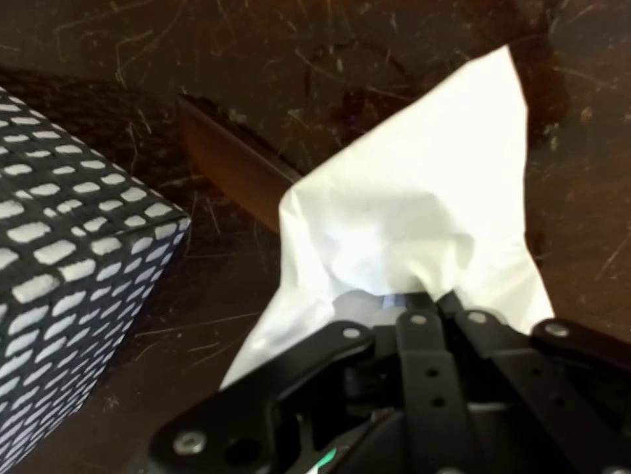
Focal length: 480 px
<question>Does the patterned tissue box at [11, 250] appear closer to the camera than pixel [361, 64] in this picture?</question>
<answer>Yes.</answer>
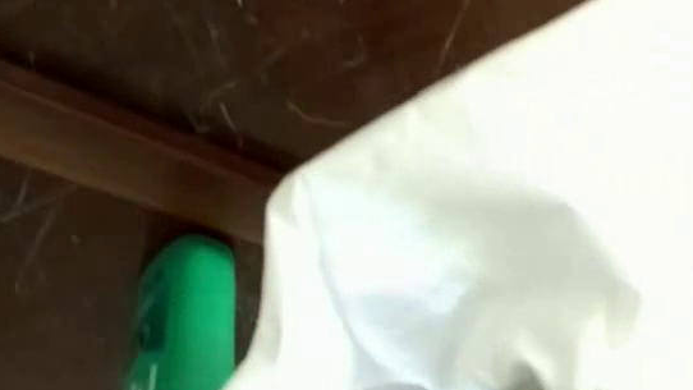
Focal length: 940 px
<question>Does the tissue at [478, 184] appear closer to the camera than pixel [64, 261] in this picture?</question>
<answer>Yes.</answer>
